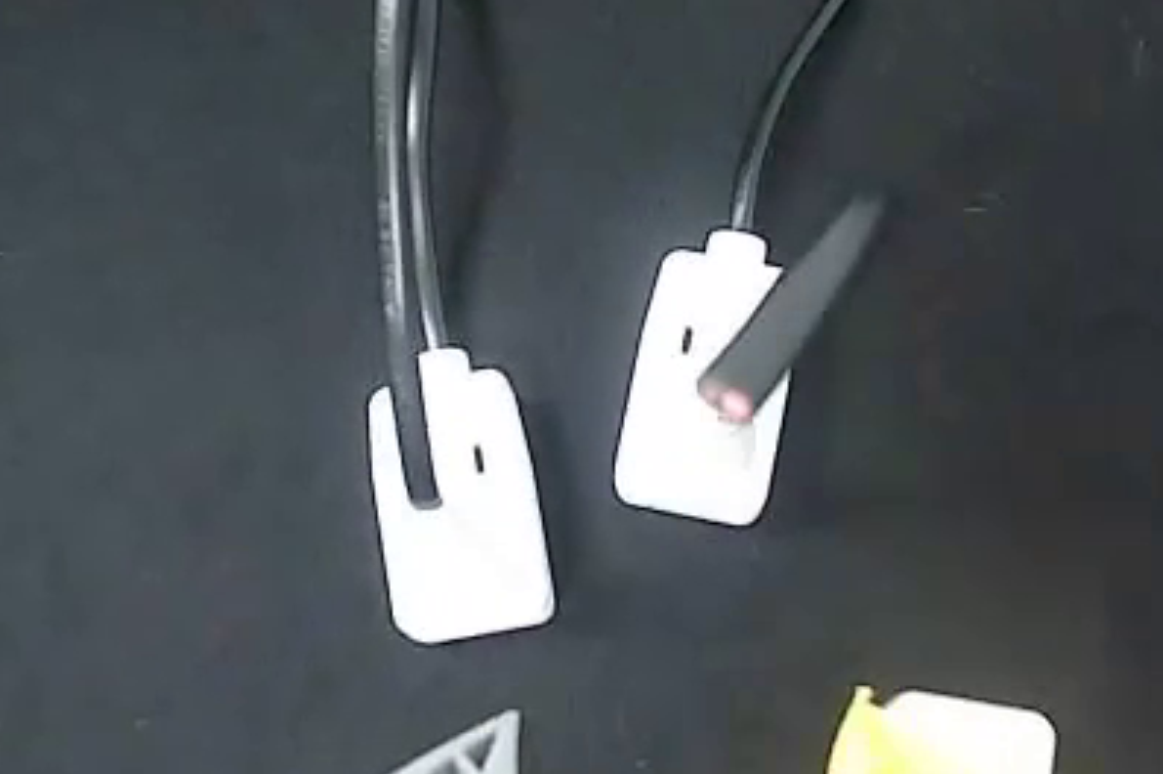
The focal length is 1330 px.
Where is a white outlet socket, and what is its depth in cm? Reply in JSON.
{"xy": [467, 502], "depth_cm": 24.2}
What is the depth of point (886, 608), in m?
0.263
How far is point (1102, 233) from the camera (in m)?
0.269
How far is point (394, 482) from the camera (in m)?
0.246
